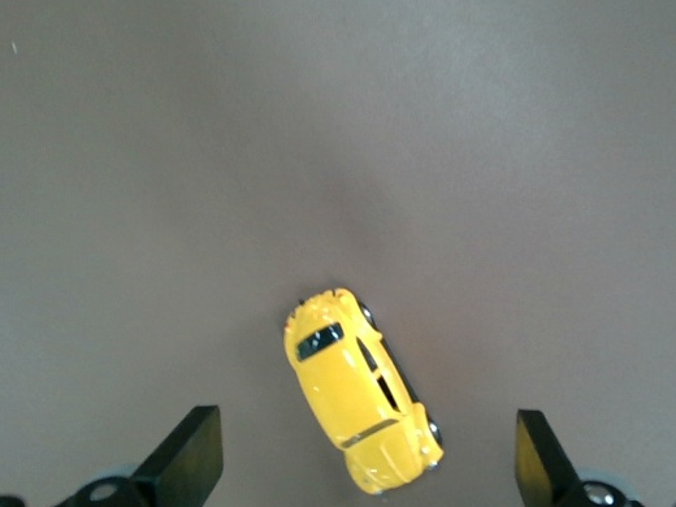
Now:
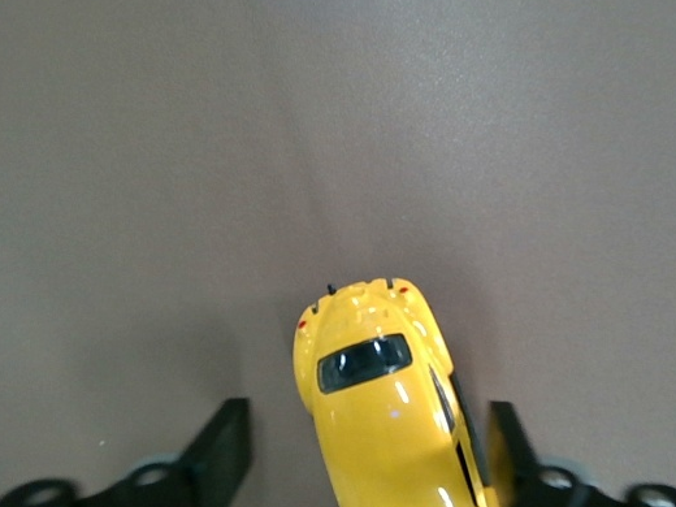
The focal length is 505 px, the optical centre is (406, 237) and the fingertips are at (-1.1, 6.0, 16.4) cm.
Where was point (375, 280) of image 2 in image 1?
[325, 291]
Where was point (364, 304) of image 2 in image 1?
[318, 308]
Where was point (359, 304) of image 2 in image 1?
[316, 308]
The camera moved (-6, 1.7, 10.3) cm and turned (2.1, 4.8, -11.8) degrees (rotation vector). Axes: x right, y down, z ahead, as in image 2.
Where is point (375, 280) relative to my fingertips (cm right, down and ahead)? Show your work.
Same point in image 1: (325, 291)
Lens distortion: small
Without the rotation = (325, 291) rotated by (-2.1, -4.8, 11.8) degrees = (269, 288)
Shift in x = 269 − 375 = -106 px
Pixels from centre = 269 − 406 = -137 px
Depth = (focal length × move right − pixels from centre × move ahead) ÷ shift = (505 × (-6) − (-137) × 10.3) ÷ (-106) = (-3030 − (-1411.1)) ÷ (-106) = -1618.9 ÷ (-106) = 15.3 cm
Right of the camera = (x − centre x) × depth ÷ focal length = (375 − 406) × 15.3 ÷ 505 = -0.9 cm
Down from the camera = (y − centre y) × depth ÷ focal length = (280 − 237) × 15.3 ÷ 505 = 1.3 cm
Offset = (right, down, depth) − fingertips = (-0.9, 1.3, 15.3) − (-1.1, 6.0, 16.4) = (0.2, -4.7, -1.1) cm
Between the fingers? no
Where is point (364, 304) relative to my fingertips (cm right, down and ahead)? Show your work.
Same point in image 1: (318, 308)
Lens distortion: small
Without the rotation = (318, 308) rotated by (-2.1, -4.8, 11.8) degrees = (258, 304)
Shift in x = 258 − 364 = -106 px
Pixels from centre = 258 − 406 = -148 px
Depth = (focal length × move right − pixels from centre × move ahead) ÷ shift = (505 × (-6) − (-148) × 10.3) ÷ (-106) = (-3030 − (-1524.4)) ÷ (-106) = -1505.6 ÷ (-106) = 14.2 cm
Right of the camera = (x − centre x) × depth ÷ focal length = (364 − 406) × 14.2 ÷ 505 = -1.2 cm
Down from the camera = (y − centre y) × depth ÷ focal length = (304 − 237) × 14.2 ÷ 505 = 1.9 cm
Offset = (right, down, depth) − fingertips = (-1.2, 1.9, 14.2) − (-1.1, 6.0, 16.4) = (-0.1, -4.1, -2.2) cm
Between the fingers? no
